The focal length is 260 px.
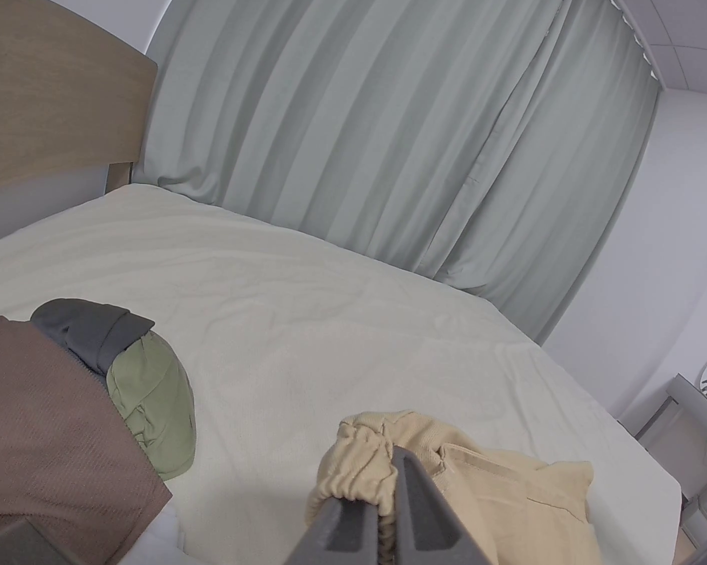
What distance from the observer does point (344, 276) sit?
32.31 inches

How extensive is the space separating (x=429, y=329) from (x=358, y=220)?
68.9 cm

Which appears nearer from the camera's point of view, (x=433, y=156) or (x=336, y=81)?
(x=336, y=81)

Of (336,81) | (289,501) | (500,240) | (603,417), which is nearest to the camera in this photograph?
(289,501)

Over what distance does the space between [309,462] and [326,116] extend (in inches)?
44.27

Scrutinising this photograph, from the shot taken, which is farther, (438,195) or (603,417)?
(438,195)

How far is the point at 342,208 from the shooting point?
114.9 centimetres

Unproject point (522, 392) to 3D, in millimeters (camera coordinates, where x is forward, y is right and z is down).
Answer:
(542, 433, 274)

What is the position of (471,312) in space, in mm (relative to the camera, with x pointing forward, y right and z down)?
(1075, 521, 125)

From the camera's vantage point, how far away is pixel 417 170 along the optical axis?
45.04 inches

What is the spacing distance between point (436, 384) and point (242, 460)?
363 mm

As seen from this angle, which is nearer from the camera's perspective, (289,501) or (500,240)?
(289,501)

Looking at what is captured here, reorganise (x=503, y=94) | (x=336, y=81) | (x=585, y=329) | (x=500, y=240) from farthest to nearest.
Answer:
(x=585, y=329) > (x=500, y=240) > (x=503, y=94) > (x=336, y=81)

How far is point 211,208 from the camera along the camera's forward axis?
0.94 meters

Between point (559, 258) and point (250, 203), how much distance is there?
1.90m

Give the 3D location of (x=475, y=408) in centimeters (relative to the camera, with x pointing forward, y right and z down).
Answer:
(42.0, 22.9, 23.5)

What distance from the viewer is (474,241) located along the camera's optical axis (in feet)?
4.39

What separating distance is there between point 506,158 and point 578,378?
1683 mm

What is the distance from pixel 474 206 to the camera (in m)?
1.20

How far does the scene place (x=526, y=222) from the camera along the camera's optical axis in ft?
4.28

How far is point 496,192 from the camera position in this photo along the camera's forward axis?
1.24m

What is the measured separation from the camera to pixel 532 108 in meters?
1.02

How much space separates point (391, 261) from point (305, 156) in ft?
2.14
